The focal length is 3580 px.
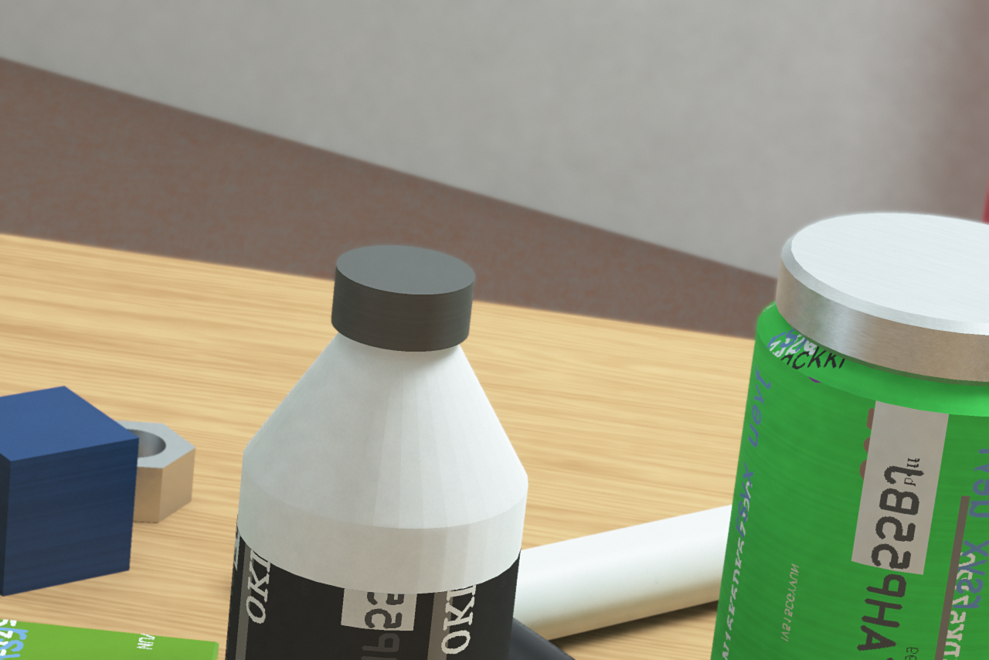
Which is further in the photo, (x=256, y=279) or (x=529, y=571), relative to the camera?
(x=256, y=279)

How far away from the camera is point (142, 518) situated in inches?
39.36

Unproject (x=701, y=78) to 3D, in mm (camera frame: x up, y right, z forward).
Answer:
(231, 190, 3292)

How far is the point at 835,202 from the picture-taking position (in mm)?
3257

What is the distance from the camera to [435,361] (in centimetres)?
76.4

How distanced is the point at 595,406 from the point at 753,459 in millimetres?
294

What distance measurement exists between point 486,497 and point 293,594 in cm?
4.6

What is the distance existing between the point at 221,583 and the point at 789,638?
20.6 cm

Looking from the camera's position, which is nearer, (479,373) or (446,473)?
(446,473)

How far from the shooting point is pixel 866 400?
0.792 metres

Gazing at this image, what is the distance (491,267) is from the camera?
325.5cm

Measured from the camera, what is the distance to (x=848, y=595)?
80.8 centimetres

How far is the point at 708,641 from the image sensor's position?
3.173 ft

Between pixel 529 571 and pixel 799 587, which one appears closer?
pixel 799 587

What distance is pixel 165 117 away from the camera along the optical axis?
3.566 m

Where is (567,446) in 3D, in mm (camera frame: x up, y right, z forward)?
(-35, 22, 1084)

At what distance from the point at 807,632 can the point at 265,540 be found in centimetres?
13.2
